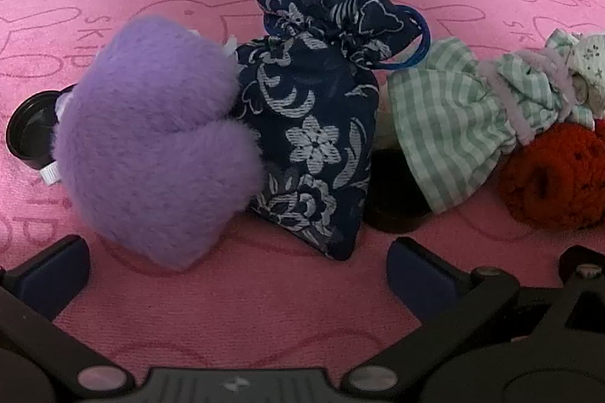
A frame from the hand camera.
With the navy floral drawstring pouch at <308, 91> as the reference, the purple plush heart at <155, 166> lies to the left in the picture.
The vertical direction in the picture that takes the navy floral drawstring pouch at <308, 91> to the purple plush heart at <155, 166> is down.
